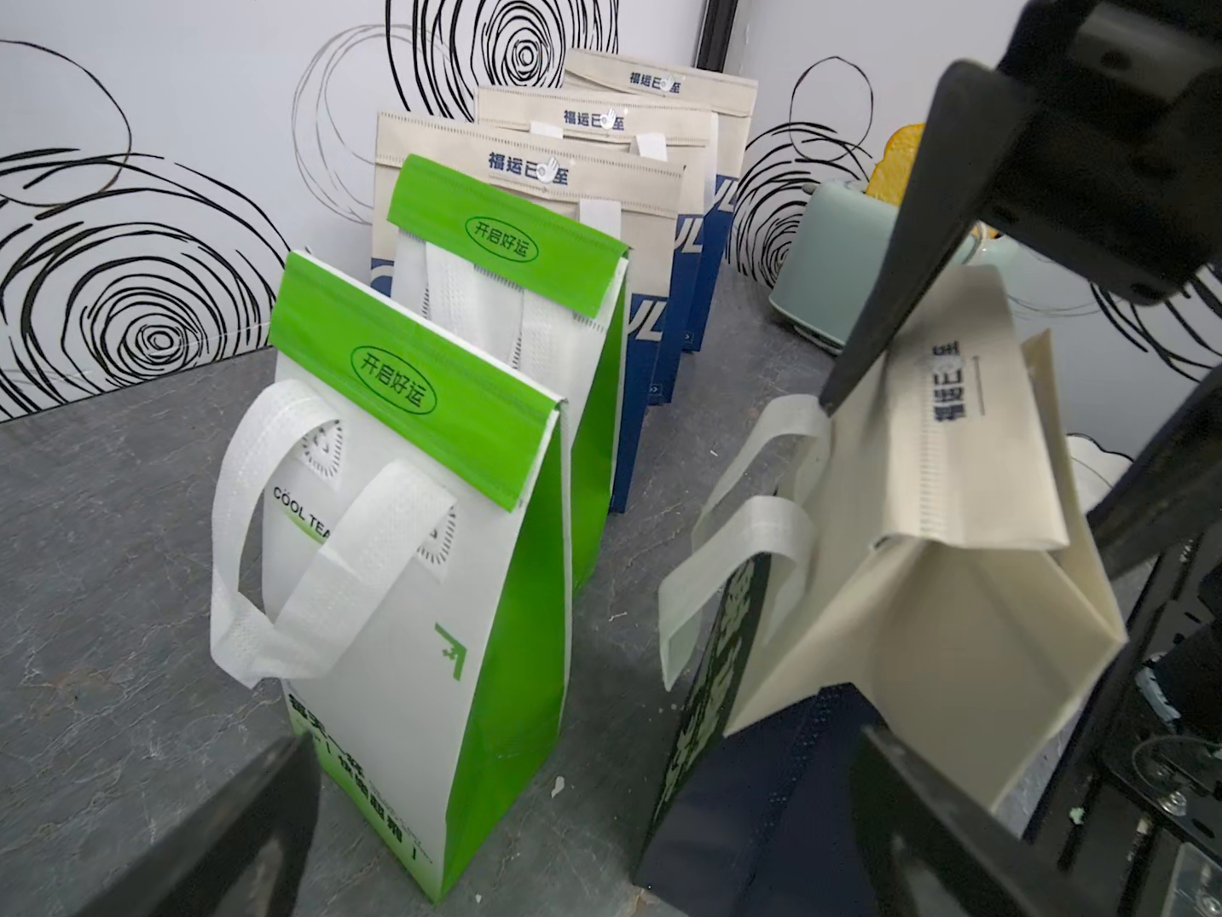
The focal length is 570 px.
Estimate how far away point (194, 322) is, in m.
0.600
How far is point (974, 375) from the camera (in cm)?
14.1
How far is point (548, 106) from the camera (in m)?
0.459
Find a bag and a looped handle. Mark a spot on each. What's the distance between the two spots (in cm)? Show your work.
Bag: pixel (395, 452), depth: about 18.4 cm
Looped handle: pixel (292, 647), depth: about 20.2 cm
Gap in the image plane: about 7.8 cm
Depth gap = 20.2 - 18.4 = 1.8 cm
Distance = sqrt(gap in the image plane^2 + depth gap^2) = sqrt(7.8^2 + 1.8^2) = 8.0 cm
